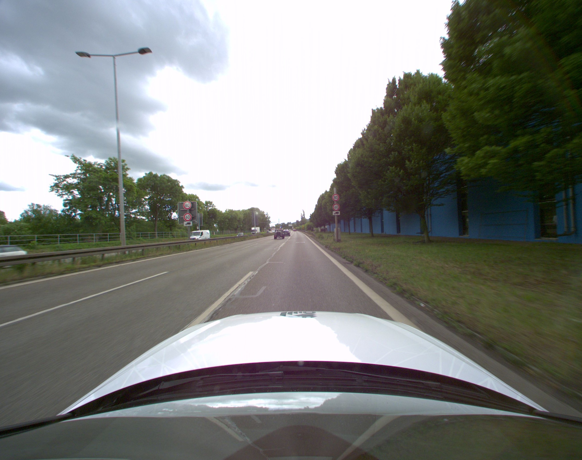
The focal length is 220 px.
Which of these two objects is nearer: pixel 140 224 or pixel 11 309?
pixel 11 309

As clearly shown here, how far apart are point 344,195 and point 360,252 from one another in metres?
16.4

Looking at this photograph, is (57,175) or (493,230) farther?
(57,175)

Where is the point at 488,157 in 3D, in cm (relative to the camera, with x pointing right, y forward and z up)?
(530, 597, 192)

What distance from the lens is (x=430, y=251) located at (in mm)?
10614

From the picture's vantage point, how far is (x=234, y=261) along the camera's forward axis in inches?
428

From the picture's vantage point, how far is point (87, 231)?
105 ft

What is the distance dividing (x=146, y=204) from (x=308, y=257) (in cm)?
4018

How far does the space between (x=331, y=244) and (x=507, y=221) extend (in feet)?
42.3

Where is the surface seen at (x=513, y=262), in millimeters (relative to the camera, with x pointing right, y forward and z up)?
(7250, 7233, -1097)

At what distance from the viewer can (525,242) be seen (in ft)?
44.0

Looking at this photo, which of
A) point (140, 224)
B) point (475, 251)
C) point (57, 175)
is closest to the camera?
point (475, 251)

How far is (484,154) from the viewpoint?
5933 millimetres

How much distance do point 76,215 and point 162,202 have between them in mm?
13027

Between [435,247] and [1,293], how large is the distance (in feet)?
56.9

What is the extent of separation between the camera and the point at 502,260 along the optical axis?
25.6 feet

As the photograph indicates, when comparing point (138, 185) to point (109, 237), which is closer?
point (109, 237)

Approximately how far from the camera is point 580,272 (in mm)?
5467

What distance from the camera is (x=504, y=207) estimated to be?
1599cm

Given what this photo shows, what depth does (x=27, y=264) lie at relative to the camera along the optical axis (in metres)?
7.65

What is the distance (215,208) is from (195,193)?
11.6 metres

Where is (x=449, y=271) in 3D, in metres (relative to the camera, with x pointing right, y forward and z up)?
(4.37, 6.16, -1.19)

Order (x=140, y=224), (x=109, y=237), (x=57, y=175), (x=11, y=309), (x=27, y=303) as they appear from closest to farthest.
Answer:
(x=11, y=309)
(x=27, y=303)
(x=57, y=175)
(x=109, y=237)
(x=140, y=224)
